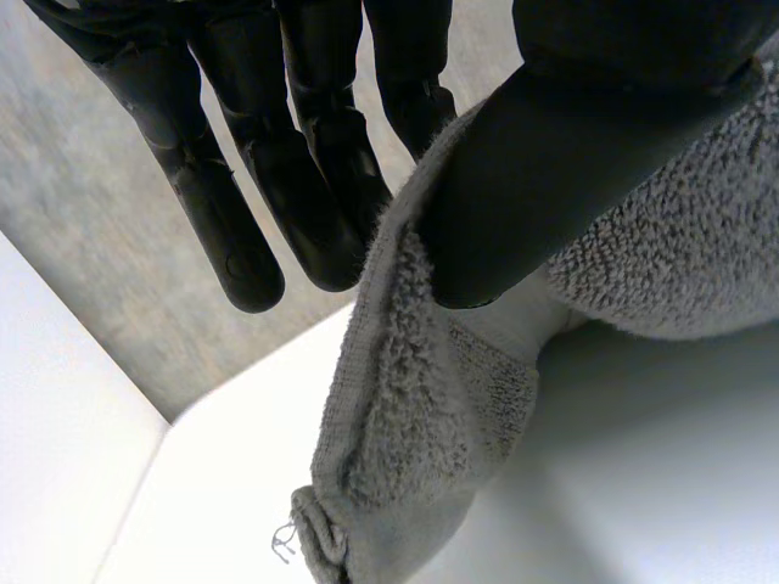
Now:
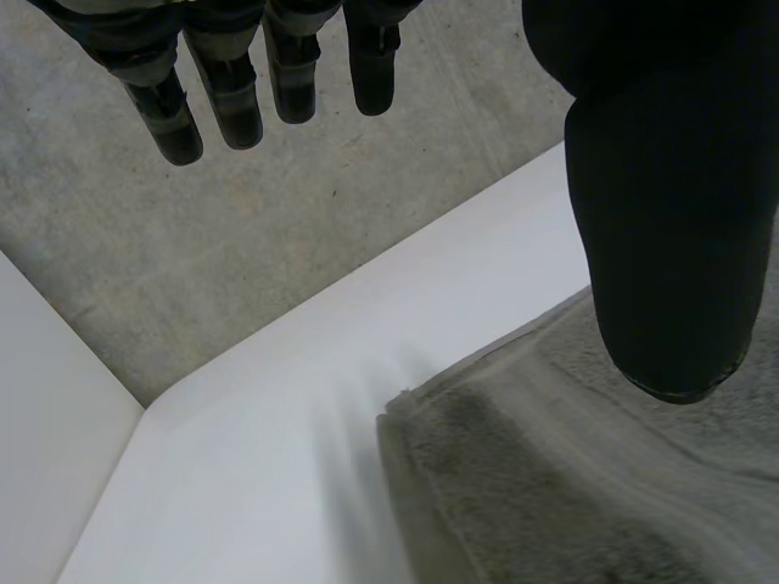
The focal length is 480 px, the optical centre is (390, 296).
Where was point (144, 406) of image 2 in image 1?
[169, 422]
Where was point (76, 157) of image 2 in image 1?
[108, 185]
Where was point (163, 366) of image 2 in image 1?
[188, 383]
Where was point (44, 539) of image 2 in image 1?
[81, 551]
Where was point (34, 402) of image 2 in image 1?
[70, 418]
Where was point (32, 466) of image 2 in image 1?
[69, 480]
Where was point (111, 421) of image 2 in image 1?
[139, 437]
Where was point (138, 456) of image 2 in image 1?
[165, 471]
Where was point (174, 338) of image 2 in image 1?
[198, 356]
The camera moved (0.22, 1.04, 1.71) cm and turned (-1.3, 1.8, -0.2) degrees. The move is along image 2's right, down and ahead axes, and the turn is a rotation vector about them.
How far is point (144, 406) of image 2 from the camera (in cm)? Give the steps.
Match in image 1: (169, 422)
Lens distortion: small
Without the rotation = (169, 422) rotated by (1.3, -1.8, 0.2) degrees = (151, 411)
Shift in x = 151 - 144 = 7 px, too small to triangulate
Depth by eye: about 62.5 cm
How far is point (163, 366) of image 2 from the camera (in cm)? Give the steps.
Match in image 1: (188, 383)
Lens distortion: small
Without the rotation = (188, 383) rotated by (1.3, -1.8, 0.2) degrees = (171, 372)
Shift in x = 171 - 163 = 8 px, too small to triangulate
Depth by eye: about 61.9 cm
